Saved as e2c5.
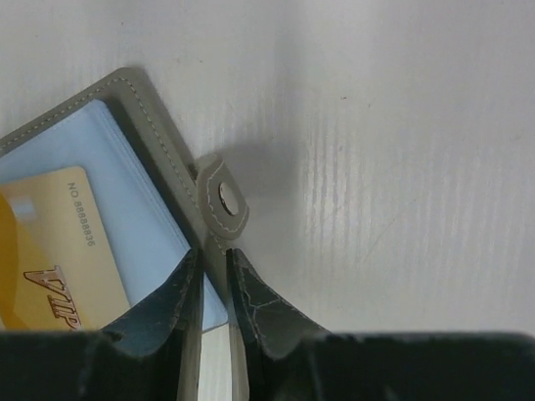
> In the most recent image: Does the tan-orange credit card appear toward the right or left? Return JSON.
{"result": "left"}
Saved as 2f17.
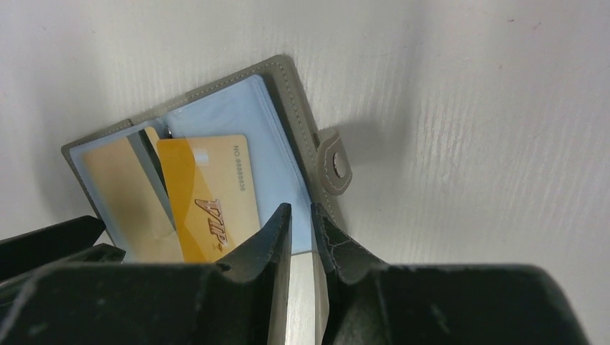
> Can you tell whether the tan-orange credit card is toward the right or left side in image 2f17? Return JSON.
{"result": "left"}
